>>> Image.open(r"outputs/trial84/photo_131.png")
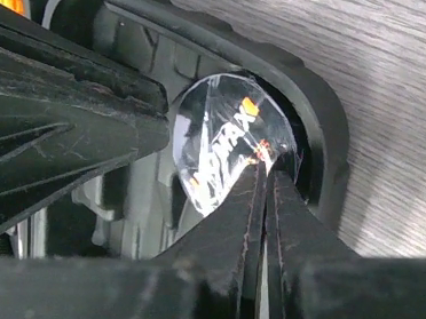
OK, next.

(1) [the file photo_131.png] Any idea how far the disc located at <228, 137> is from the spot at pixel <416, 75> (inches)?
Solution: 2.5
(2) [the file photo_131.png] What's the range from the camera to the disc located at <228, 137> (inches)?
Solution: 6.3
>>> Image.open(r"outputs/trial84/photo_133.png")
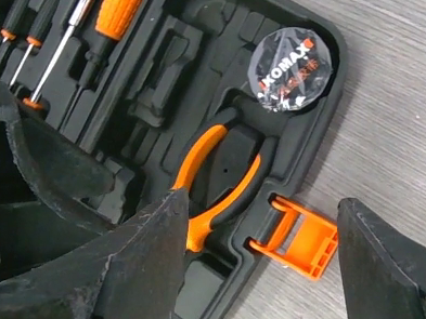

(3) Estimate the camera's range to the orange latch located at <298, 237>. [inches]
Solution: 11.5
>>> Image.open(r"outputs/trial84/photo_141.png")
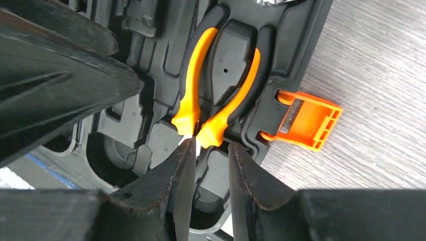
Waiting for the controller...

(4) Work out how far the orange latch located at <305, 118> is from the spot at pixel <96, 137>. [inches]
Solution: 7.4
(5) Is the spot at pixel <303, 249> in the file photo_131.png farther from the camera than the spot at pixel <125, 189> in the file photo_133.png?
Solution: No.
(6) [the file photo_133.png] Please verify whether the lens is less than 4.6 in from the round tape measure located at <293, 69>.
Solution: No.
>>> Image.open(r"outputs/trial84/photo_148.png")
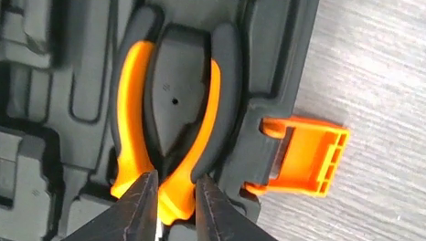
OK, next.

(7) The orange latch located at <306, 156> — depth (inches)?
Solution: 7.9
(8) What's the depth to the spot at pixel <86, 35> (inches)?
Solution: 7.4
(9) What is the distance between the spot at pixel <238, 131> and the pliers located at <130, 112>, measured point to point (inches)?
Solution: 2.0
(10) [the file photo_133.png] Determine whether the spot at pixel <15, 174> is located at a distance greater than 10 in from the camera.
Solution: No.
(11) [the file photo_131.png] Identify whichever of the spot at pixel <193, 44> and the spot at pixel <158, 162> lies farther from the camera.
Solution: spot at pixel <158, 162>
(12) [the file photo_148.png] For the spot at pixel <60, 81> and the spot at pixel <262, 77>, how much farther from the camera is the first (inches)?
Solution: 1.1
